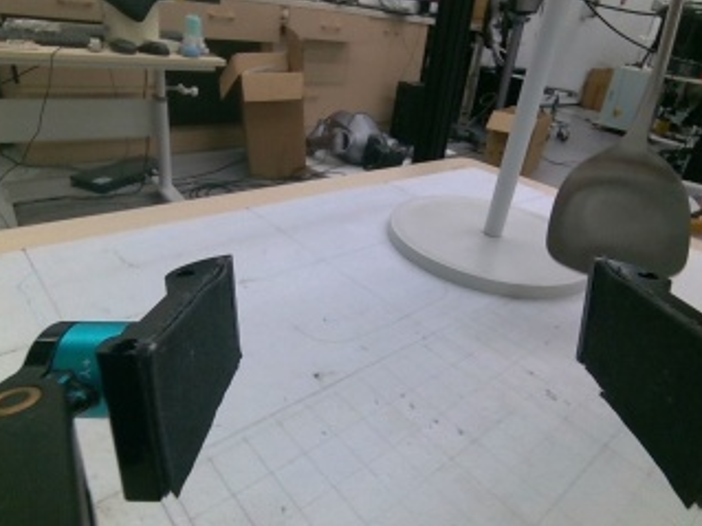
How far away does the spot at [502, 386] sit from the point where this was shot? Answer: 29.7 centimetres
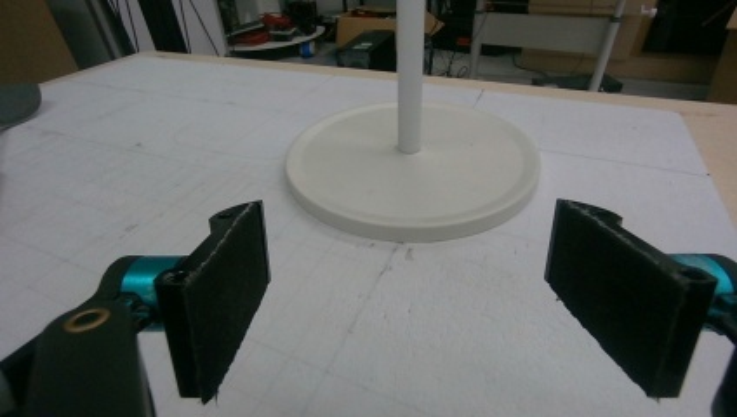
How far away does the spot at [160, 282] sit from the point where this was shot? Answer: 6.4 centimetres
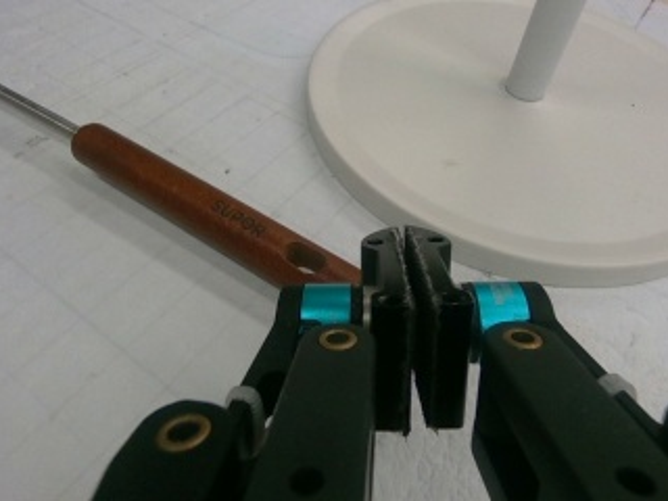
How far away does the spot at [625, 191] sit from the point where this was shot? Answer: 16.9 centimetres
